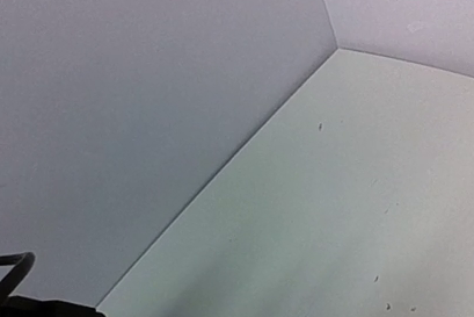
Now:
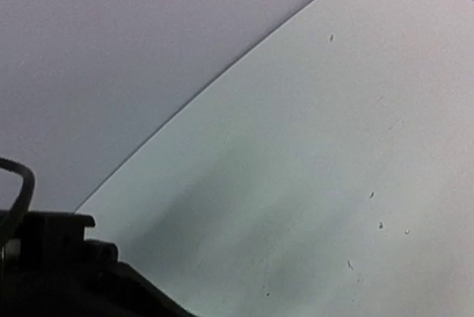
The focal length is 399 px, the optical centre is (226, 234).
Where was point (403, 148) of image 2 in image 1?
[399, 228]
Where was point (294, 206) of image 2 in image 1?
[305, 296]
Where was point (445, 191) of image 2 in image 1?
[442, 263]
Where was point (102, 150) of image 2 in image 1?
[112, 254]
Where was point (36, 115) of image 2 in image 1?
[48, 224]
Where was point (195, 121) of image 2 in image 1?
[198, 220]
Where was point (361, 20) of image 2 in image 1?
[344, 105]
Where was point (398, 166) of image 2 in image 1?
[396, 246]
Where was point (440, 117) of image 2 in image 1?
[430, 193]
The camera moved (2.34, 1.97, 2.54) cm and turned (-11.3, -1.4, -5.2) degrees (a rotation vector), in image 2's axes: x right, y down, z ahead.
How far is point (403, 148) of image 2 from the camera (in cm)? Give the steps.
Match in image 1: (399, 228)
Lens distortion: too large to triangulate
Estimated depth ≈ 38.1 cm
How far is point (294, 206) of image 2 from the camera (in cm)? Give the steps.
Match in image 1: (305, 296)
Lens distortion: small
With the camera's turn undone = (305, 296) rotated by (11.3, 1.4, 5.2) degrees = (312, 224)
Disparity in x = 312 − 294 = 18 px
Pixels from centre = 312 − 226 = 86 px
Depth = (focal length × move right − pixels from centre × move ahead) ÷ disparity = (399 × 2.34 − 86 × 2.54) ÷ 18 = (933.66 − 218.44) ÷ 18 = 715.22 ÷ 18 = 39.7 cm
